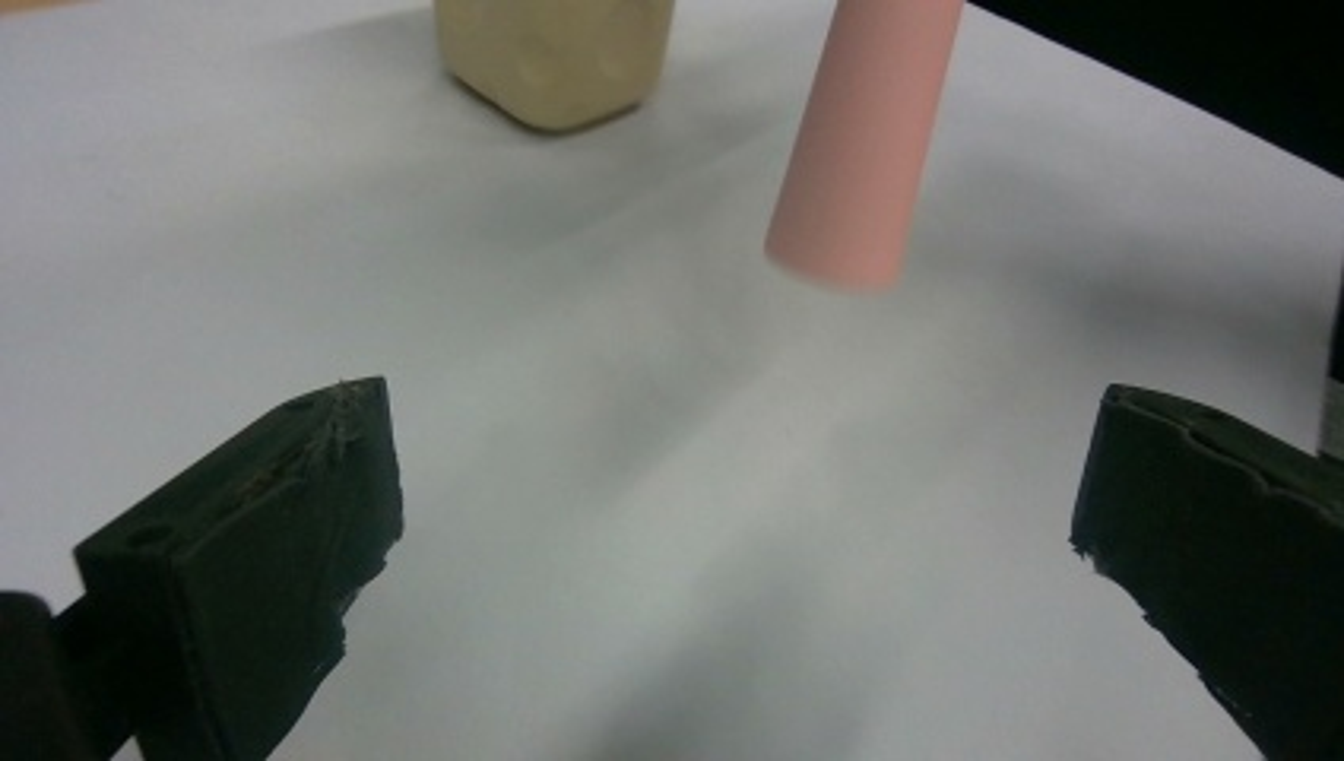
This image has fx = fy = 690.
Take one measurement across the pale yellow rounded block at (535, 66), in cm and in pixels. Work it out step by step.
Actual size ≈ 9.4 cm
Opposite edges: (445, 66), (660, 66)
Size in pixels = 660 - 445 = 215 px
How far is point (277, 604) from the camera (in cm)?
6.4
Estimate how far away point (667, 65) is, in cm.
35.9
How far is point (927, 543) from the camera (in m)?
0.201
